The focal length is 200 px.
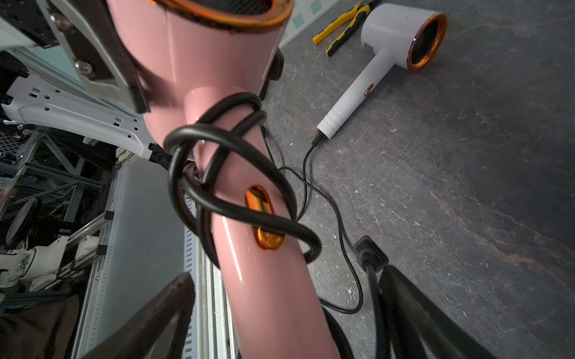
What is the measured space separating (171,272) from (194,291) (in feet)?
1.549

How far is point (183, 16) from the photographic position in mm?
69

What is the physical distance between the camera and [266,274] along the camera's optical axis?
0.073 metres

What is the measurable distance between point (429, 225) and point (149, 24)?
1.074 feet

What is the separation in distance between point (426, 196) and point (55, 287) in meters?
1.127

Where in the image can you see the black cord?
(230, 214)

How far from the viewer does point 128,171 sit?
776 mm

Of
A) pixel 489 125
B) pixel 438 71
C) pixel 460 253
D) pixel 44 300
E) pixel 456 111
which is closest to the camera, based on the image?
pixel 460 253

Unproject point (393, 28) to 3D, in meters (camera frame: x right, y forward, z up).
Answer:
(0.175, 0.316, 0.213)

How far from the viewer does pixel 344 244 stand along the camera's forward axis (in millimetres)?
306

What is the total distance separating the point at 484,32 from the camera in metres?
0.311

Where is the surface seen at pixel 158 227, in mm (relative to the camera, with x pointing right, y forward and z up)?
(-345, 558, -138)

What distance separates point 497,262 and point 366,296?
0.487ft

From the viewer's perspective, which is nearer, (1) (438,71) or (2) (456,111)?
(2) (456,111)

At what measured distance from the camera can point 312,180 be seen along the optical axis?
14.67 inches

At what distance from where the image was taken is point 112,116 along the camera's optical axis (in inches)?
14.35

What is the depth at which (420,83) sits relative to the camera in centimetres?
33.4

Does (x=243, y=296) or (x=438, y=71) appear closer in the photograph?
(x=243, y=296)
